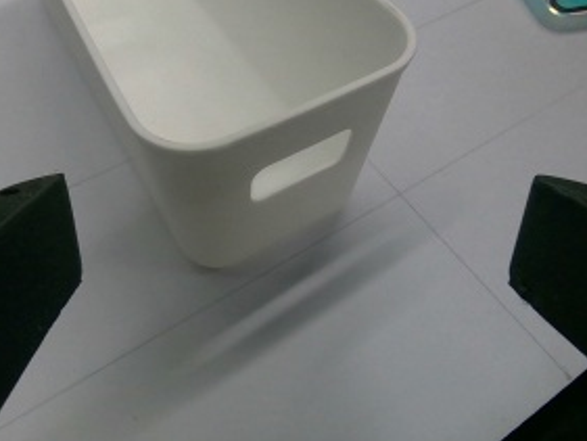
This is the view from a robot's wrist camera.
(1) How far does the white bin at pixel (209, 207) sit from point (13, 107)? (Unit: centimeters) Round it. Just the number.
Solution: 17
(2) Please verify whether the lens is less than 37 cm from the white bin at pixel (209, 207). (Y/N)
Solution: Y
(3) What's farther from the viewpoint: point (362, 350) or point (105, 126)?
Solution: point (105, 126)
